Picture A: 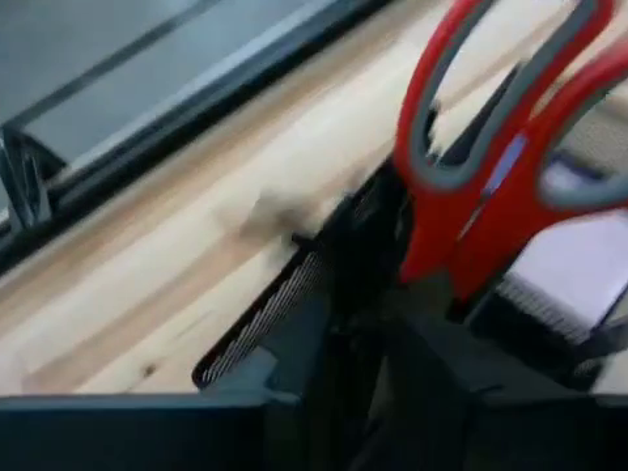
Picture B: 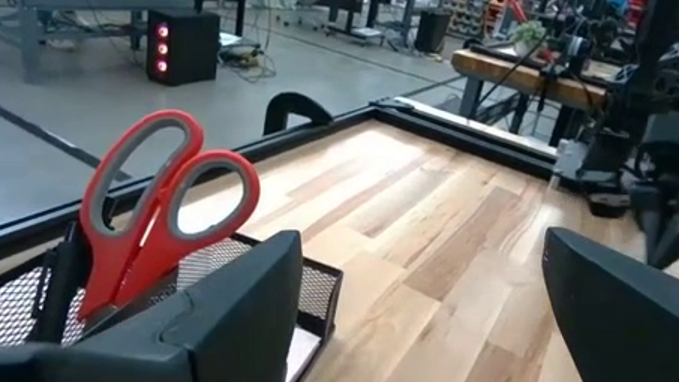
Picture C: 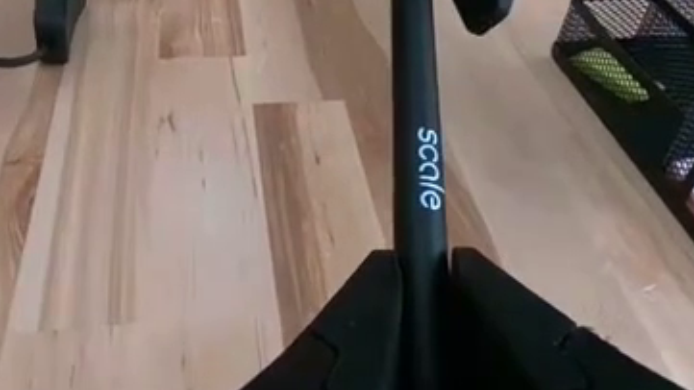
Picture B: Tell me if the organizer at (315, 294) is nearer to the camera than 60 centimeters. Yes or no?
yes
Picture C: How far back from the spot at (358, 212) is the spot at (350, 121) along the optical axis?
approximately 3.9 centimeters
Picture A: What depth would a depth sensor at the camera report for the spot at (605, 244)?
approximately 21.3 centimeters
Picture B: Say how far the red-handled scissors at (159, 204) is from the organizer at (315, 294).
approximately 14.3 centimeters
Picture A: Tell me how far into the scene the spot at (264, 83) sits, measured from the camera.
approximately 30.7 centimeters
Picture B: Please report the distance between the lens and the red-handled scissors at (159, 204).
approximately 23.6 centimeters
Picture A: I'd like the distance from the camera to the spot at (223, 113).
approximately 30.3 centimeters
